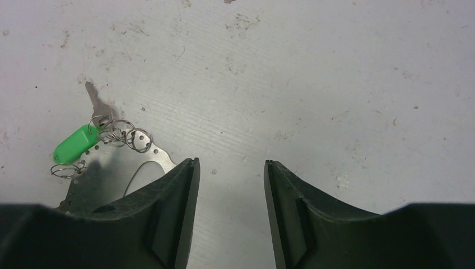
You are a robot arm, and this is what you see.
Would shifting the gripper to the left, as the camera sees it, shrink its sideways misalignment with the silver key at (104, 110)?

yes

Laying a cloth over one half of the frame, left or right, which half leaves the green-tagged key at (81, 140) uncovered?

right

